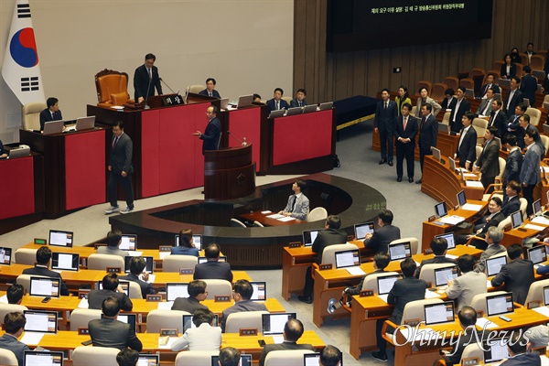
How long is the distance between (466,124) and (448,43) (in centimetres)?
849

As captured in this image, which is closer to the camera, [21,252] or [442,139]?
[21,252]

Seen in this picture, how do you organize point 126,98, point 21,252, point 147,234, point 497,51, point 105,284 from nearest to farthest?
point 105,284
point 21,252
point 147,234
point 126,98
point 497,51

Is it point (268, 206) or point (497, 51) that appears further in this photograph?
point (497, 51)

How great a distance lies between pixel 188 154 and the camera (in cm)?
1380

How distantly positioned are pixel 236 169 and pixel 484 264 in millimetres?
4792

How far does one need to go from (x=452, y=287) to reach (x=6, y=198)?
6366mm

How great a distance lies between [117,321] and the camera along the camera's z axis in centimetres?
730

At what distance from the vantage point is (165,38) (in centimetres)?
1619

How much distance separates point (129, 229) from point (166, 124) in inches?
85.3

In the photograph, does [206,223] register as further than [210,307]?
Yes

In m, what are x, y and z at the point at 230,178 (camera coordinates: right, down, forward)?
(-0.66, -0.06, 13.16)

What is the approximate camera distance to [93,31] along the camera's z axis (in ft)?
49.5

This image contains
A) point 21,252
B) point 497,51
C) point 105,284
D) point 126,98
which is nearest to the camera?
point 105,284

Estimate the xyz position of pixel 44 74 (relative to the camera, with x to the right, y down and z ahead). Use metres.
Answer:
(-3.76, -1.77, 14.56)

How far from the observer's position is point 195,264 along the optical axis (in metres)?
9.66

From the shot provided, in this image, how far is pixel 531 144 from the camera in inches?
488

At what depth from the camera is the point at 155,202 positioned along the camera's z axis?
522 inches

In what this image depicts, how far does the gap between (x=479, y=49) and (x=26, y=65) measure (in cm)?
1277

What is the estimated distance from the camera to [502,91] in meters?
20.0

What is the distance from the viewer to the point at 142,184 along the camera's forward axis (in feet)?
43.8

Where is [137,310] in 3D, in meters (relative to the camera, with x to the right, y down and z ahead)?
(-1.27, 1.19, 8.28)

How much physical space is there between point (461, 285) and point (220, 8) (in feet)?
32.2
